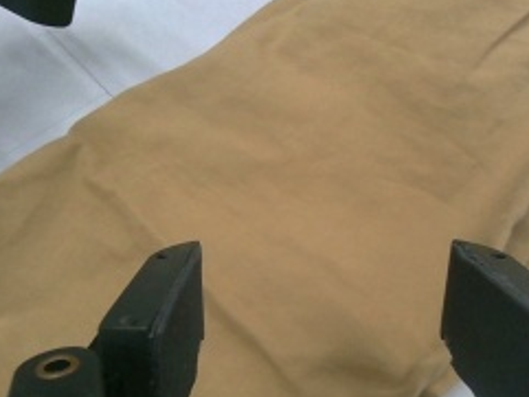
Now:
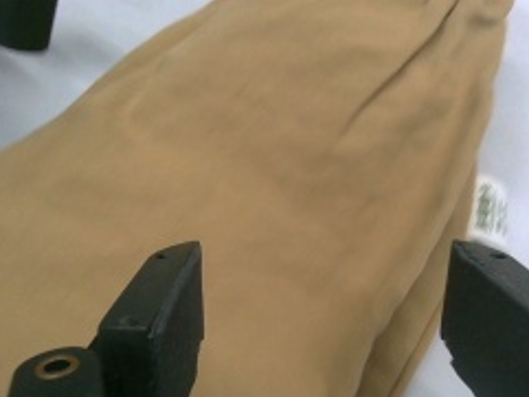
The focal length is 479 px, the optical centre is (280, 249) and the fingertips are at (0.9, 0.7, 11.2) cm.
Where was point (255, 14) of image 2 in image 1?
out of view
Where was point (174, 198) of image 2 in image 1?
[321, 116]
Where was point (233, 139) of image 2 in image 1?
[373, 71]
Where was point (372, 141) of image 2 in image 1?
[502, 74]
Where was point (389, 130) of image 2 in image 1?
[517, 65]
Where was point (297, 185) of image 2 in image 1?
[432, 109]
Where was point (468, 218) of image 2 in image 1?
out of view
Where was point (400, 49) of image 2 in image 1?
out of view
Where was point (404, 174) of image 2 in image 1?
out of view
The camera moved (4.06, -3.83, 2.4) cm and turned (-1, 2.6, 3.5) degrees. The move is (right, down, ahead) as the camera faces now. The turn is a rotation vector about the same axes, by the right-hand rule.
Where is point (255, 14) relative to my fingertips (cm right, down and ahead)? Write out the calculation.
Match in image 1: out of view, so can't triangulate
Depth ≈ 17.4 cm
Right of the camera = (x - centre x) * depth / focal length = (255 - 280) * 17.4 / 479 = -0.9 cm
Down from the camera = (y - centre y) * depth / focal length = (14 - 249) * 17.4 / 479 = -8.5 cm
Offset = (right, down, depth) - fingertips = (-0.9, -8.5, 17.4) - (0.9, 0.7, 11.2) = (-1.8, -9.2, 6.2) cm
Would the fingertips close on that exact spot? no
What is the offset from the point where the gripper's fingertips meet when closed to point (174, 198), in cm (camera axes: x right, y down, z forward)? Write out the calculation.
Match in image 1: (321, 116)
Lens distortion: small
Without the rotation = (321, 116) rotated by (1, -2.6, -3.5) degrees = (291, 106)
Disparity in x = 291 - 174 = 117 px
Pixels from centre = 291 - 280 = 11 px
Depth = (focal length * move right - pixels from centre * move ahead) / disparity = (479 * 4.06 - 11 * 2.4) / 117 = (1944.74 - 26.4) / 117 = 1918.34 / 117 = 16.4 cm
Right of the camera = (x - centre x) * depth / focal length = (174 - 280) * 16.4 / 479 = -3.6 cm
Down from the camera = (y - centre y) * depth / focal length = (198 - 249) * 16.4 / 479 = -1.7 cm
Offset = (right, down, depth) - fingertips = (-3.6, -1.7, 16.4) - (0.9, 0.7, 11.2) = (-4.5, -2.4, 5.2) cm
Would the fingertips close on that exact spot? no
